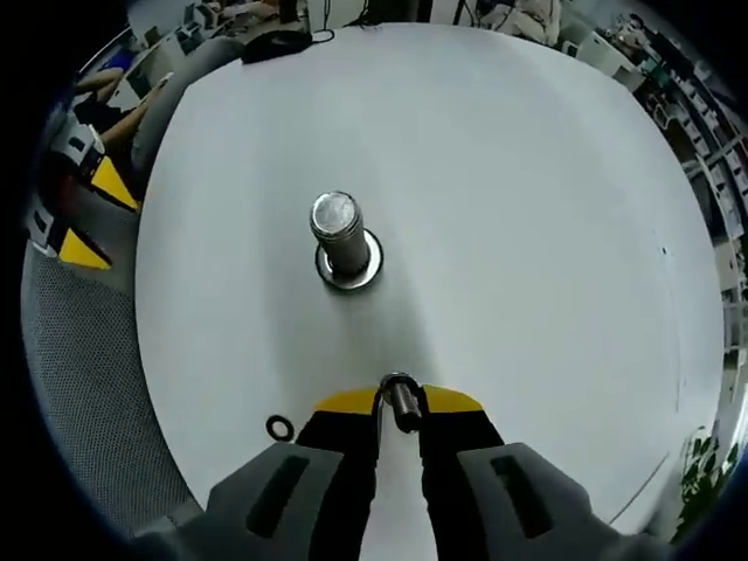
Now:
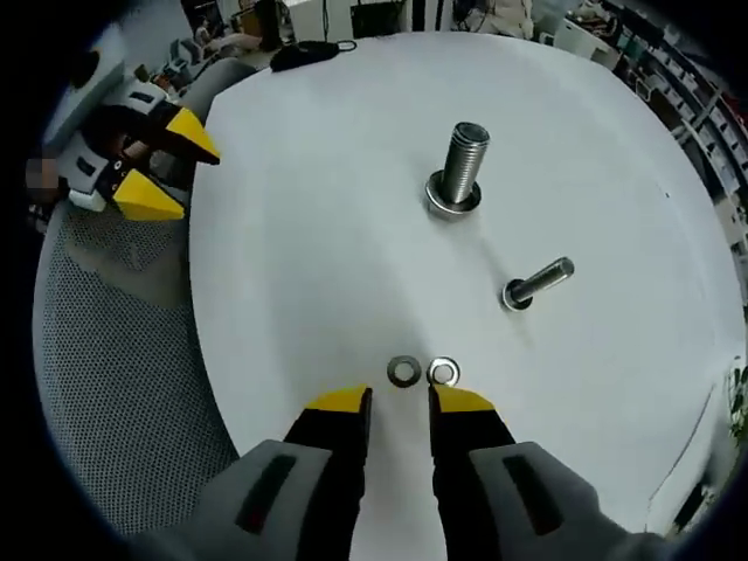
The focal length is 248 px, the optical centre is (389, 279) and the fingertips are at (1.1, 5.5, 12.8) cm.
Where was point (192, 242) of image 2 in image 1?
[142, 252]
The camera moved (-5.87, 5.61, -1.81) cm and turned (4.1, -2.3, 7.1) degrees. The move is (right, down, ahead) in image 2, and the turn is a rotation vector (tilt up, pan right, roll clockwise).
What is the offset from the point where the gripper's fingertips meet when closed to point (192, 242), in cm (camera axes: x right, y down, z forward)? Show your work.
Same point in image 1: (142, 252)
Lens distortion: too large to triangulate
Depth ≈ 16.7 cm
Right of the camera ≈ -17.6 cm
Down from the camera ≈ -3.3 cm
From the fingertips = (right, down, depth) − fingertips = (-17.6, -3.3, 16.7) − (1.1, 5.5, 12.8) = (-18.7, -8.8, 3.9) cm
Is that point where the fingertips would close? no
